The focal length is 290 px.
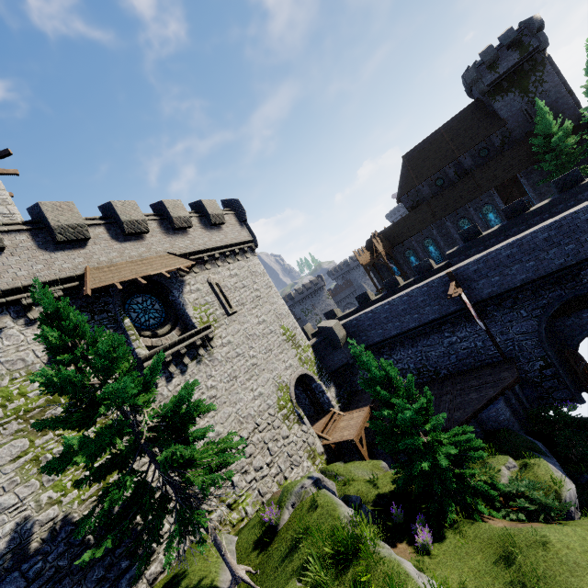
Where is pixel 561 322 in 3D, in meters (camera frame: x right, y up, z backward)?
(16.80, -1.76, -18.44)

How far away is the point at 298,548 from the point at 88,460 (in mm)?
6671

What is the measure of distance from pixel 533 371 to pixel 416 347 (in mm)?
7103

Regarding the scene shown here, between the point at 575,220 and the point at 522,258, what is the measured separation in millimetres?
2949

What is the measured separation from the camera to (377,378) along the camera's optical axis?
12.5 m

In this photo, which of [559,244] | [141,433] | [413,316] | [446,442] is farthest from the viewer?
[413,316]

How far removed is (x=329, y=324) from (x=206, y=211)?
12.2 metres

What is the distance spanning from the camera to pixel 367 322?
23.4 m

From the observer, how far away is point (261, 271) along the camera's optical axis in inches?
878

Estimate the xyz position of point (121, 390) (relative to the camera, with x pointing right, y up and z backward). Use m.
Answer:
(-4.53, -2.55, -7.73)

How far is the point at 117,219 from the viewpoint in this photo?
1481cm

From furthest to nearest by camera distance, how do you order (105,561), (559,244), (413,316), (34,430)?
(413,316) > (559,244) > (34,430) > (105,561)

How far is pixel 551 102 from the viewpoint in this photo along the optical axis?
34656mm

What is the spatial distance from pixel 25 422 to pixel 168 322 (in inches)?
272

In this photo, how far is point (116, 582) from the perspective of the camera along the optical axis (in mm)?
9125

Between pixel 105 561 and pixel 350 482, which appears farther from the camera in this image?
pixel 350 482

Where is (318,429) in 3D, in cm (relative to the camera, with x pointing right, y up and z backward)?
(160, -893, -1938)

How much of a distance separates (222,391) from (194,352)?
2562mm

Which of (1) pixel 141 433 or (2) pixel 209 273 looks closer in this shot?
(1) pixel 141 433

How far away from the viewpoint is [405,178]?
45.2 meters

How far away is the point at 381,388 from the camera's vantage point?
526 inches

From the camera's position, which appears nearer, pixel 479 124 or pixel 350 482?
pixel 350 482

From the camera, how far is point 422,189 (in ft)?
143
